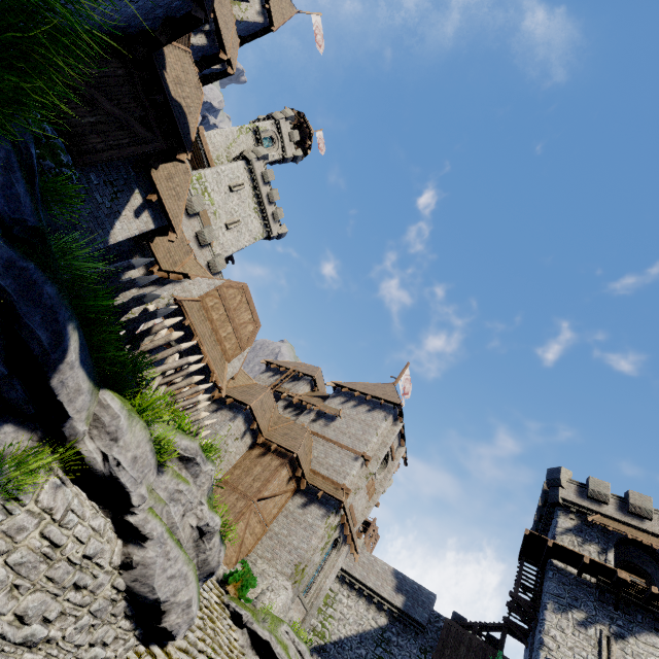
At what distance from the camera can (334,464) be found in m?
23.8

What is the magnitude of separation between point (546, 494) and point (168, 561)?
1290 inches

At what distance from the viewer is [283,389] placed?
3141 centimetres

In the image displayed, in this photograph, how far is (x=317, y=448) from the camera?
2522 centimetres

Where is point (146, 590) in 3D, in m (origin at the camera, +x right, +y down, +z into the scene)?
(-4.40, 6.28, 7.93)

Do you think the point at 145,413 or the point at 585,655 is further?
the point at 585,655

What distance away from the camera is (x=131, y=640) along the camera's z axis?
854cm

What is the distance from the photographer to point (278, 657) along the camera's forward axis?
605 inches

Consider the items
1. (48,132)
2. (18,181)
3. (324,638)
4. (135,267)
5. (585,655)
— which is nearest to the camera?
(18,181)

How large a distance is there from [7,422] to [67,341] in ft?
6.07

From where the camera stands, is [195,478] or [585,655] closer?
[195,478]

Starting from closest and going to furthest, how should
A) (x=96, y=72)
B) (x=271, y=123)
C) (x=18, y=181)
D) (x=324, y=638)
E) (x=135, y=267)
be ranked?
(x=18, y=181) → (x=135, y=267) → (x=96, y=72) → (x=324, y=638) → (x=271, y=123)

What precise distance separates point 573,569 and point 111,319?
32.2 metres

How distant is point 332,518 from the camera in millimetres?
21000

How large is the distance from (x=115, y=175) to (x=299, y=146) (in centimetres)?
4589

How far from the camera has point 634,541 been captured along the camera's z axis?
79.3 ft

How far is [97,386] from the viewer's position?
6434mm

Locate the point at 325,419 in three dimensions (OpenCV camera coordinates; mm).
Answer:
(-301, 7524, 27516)

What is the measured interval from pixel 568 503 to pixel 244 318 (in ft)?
95.7

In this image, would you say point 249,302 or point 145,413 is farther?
point 249,302

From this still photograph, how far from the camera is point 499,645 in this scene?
2634cm

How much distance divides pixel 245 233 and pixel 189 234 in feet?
41.5

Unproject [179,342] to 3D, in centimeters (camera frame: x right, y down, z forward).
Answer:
(-774, 67, 1703)
